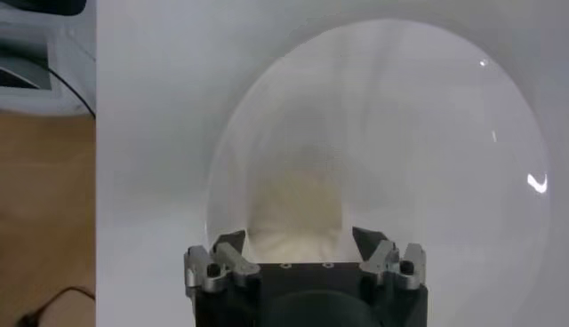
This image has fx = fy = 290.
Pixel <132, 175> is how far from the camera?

~23.3 centimeters

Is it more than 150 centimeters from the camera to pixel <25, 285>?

no

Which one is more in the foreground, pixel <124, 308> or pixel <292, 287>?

pixel <292, 287>

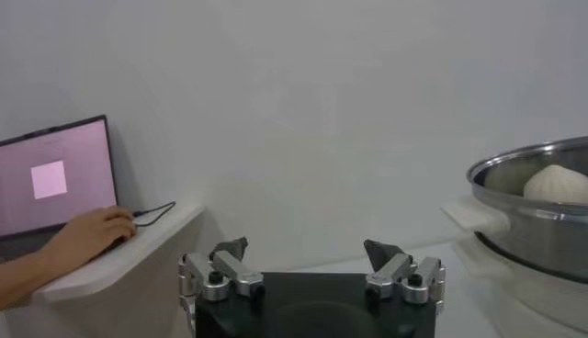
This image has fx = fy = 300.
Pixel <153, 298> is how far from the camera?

~77.7 centimeters

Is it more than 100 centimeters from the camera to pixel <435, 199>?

no

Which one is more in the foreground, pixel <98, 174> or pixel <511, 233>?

pixel <511, 233>

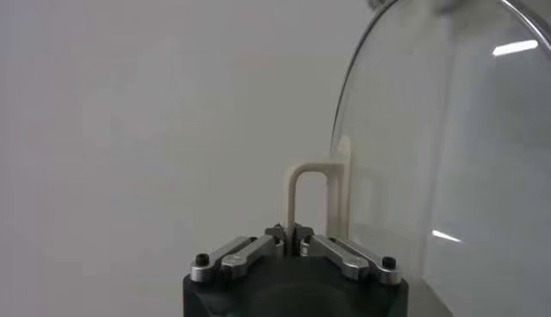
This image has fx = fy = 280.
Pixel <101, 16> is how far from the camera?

~58.6 centimeters

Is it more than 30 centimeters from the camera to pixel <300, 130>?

yes

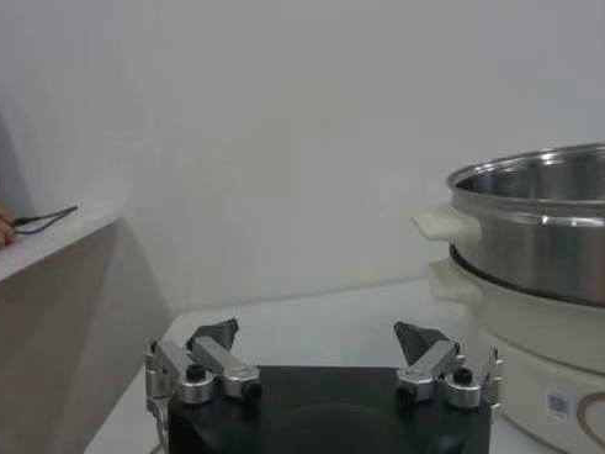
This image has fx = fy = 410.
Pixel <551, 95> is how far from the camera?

~63.3 centimeters

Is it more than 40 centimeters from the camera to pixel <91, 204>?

yes

